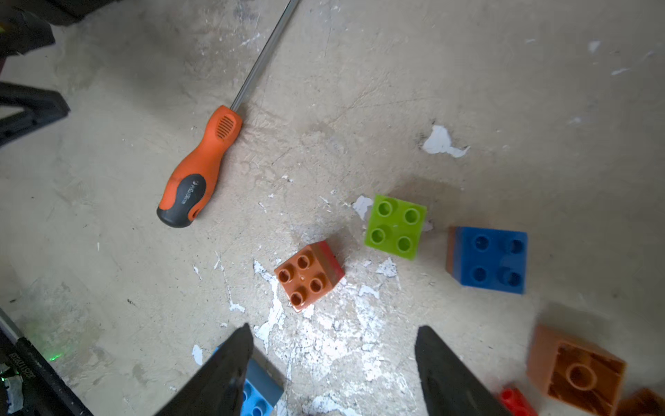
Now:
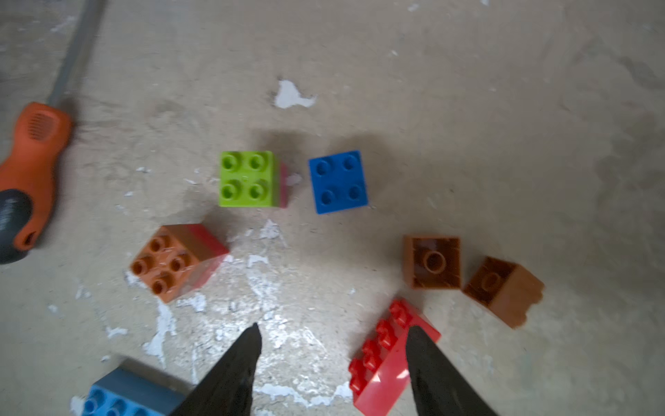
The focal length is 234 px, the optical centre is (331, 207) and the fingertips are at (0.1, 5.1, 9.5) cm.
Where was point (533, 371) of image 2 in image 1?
out of view
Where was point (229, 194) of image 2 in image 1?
[379, 238]
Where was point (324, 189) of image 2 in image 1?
[479, 265]
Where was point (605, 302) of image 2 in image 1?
out of view
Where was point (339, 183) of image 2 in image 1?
[498, 264]
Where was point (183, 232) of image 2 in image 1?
[320, 253]
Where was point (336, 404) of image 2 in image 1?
out of view
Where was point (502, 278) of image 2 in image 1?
out of view
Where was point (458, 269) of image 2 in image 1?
[612, 398]
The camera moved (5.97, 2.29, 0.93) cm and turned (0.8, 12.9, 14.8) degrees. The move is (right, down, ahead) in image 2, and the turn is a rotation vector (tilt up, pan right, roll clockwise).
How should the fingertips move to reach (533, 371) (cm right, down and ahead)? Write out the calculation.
Match in image 1: out of view, so can't triangulate
Estimated depth ≈ 16.7 cm
Right of the camera ≈ 14.6 cm
Down from the camera ≈ 11.0 cm
Offset = (right, down, depth) − fingertips = (14.6, 11.0, 16.7) − (0.1, 5.1, 9.5) = (14.5, 5.9, 7.2) cm
Between the fingers? no
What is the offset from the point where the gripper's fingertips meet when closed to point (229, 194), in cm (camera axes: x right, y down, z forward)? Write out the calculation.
Match in image 1: (379, 238)
Lens distortion: small
With the camera's turn undone = (379, 238) rotated by (-0.8, -12.9, -14.8) degrees = (333, 234)
Shift in x = 333 − 229 = 104 px
Pixels from centre = 333 − 331 = 2 px
Depth = (focal length × move right − pixels from centre × move ahead) ÷ shift = (234 × 5.97 − 2 × 0.93) ÷ 104 = (1396.98 − 1.86) ÷ 104 = 1395.12 ÷ 104 = 13.4 cm
Right of the camera = (x − centre x) × depth ÷ focal length = (229 − 331) × 13.4 ÷ 234 = -5.8 cm
Down from the camera = (y − centre y) × depth ÷ focal length = (194 − 207) × 13.4 ÷ 234 = -0.7 cm
Offset = (right, down, depth) − fingertips = (-5.8, -0.7, 13.4) − (0.1, 5.1, 9.5) = (-5.9, -5.8, 3.9) cm
Between the fingers? no
